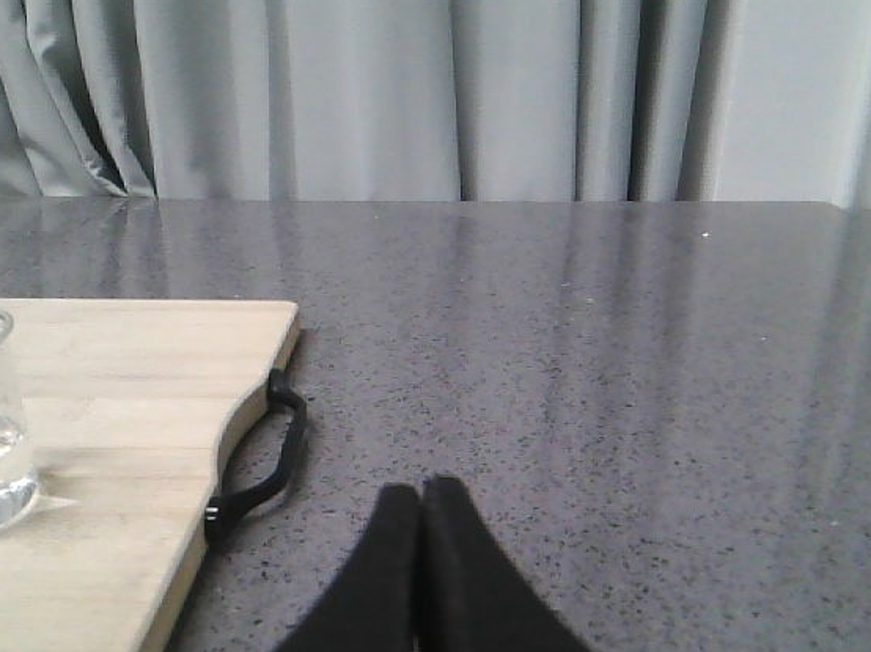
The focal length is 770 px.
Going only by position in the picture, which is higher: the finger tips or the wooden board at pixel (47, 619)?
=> the finger tips
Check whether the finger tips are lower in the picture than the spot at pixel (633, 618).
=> no
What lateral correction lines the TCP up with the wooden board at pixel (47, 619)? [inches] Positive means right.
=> -4.0
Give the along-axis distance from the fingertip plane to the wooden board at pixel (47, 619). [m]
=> 0.072
